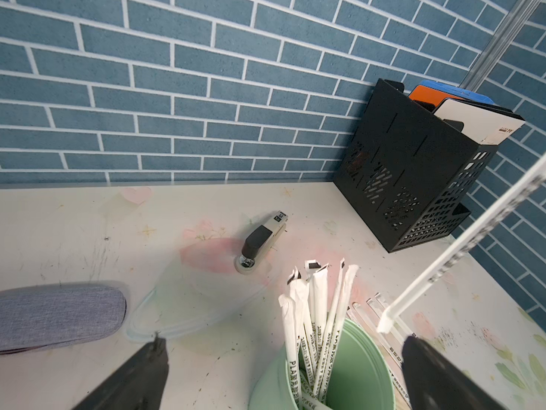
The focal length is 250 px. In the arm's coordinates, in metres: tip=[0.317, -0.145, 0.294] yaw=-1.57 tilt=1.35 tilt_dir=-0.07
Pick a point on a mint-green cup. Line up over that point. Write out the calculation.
Mint-green cup: pixel (360, 381)
Going straight down, the gripper lands: below the picture
Gap right in the picture: about 0.123 m
Gap up in the picture: about 0.040 m
Picture right, in the arm's axes = (cos(yaw), sin(yaw)) = (cos(-1.57), sin(-1.57)) = (0.001, -1.000)
Picture up, in the arm's axes = (-sin(yaw), cos(yaw)) = (1.000, 0.001)
Move = gap right * picture right + gap up * picture up = 0.123 * (0.001, -1.000) + 0.040 * (1.000, 0.001) = (0.040, -0.123) m
New position = tip + move = (0.317, -0.145) + (0.040, -0.123) = (0.357, -0.268) m
Distance to move = sqrt(0.040^2 + (-0.123)^2) = 0.129 m
Already lined up (within 0.02 m)? 0.129 >= 0.02, so no
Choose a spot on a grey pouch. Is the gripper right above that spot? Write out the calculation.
Grey pouch: pixel (51, 317)
Going straight down, the gripper lands: below the picture
Gap right in the picture: about -0.209 m
Gap up in the picture: about 0.103 m
Picture right, in the arm's axes = (cos(yaw), sin(yaw)) = (cos(-1.57), sin(-1.57)) = (0.001, -1.000)
Picture up, in the arm's axes = (-sin(yaw), cos(yaw)) = (1.000, 0.001)
Move = gap right * picture right + gap up * picture up = -0.209 * (0.001, -1.000) + 0.103 * (1.000, 0.001) = (0.103, 0.209) m
New position = tip + move = (0.317, -0.145) + (0.103, 0.209) = (0.420, 0.064) m
Distance to move = sqrt(0.103^2 + 0.209^2) = 0.233 m
Lined up (within 0.02 m)? 0.233 >= 0.02, so no
